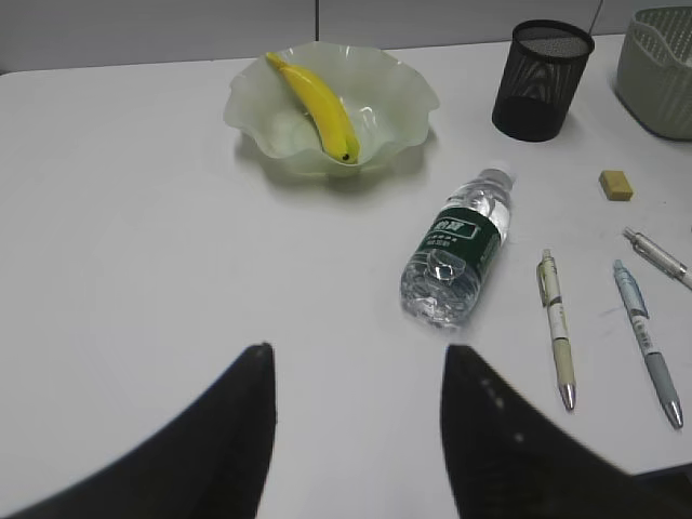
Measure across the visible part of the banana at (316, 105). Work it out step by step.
True span ~ 3.6 cm
Edges: (306, 112), (335, 94)
Apparent span = sqrt((335 - 306)**2 + (112 - 94)**2) = 34 px
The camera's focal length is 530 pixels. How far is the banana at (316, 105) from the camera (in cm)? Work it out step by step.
Depth = focal length * true span / apparent span = 530 * 3.6 / 34 = 56.1 cm
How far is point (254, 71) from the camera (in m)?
0.56
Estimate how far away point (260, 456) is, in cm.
10.4
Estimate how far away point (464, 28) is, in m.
0.72
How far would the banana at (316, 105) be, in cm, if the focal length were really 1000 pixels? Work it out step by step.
Depth = focal length * true span / apparent span = 1000 * 3.6 / 34 = 105.9 cm
